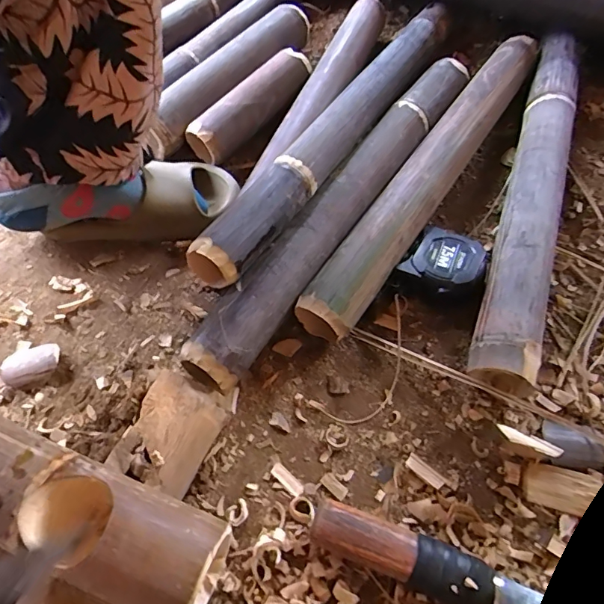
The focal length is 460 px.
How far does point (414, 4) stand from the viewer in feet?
2.47

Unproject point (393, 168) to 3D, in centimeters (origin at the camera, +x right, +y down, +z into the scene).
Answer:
(11.0, -16.0, 55.2)

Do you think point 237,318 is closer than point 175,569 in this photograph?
No

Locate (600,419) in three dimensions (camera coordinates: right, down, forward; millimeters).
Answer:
(273, 108, 422)

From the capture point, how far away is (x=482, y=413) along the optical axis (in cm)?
43.0

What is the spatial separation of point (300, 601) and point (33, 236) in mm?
482

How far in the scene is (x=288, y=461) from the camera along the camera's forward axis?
0.41 m

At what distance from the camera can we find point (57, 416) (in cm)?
43.4

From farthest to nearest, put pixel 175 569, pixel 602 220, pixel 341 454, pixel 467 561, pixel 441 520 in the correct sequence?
pixel 602 220 → pixel 341 454 → pixel 441 520 → pixel 467 561 → pixel 175 569

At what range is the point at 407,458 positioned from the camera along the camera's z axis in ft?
1.33

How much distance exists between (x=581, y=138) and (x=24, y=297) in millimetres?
721

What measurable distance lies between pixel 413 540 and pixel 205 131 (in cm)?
49.6

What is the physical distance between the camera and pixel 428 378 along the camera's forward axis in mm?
451

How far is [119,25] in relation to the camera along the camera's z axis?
398mm

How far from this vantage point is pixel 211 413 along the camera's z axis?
40.4cm

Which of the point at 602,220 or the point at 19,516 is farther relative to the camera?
the point at 602,220

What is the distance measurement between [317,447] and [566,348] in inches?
10.55

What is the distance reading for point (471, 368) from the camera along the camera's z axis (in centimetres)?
41.6

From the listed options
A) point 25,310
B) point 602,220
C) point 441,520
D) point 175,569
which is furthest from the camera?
point 602,220

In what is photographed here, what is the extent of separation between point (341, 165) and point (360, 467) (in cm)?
32.6

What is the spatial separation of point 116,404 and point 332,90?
1.546 feet

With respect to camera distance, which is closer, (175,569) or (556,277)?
(175,569)

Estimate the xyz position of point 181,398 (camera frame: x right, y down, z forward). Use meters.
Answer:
(-0.104, 0.083, 0.397)
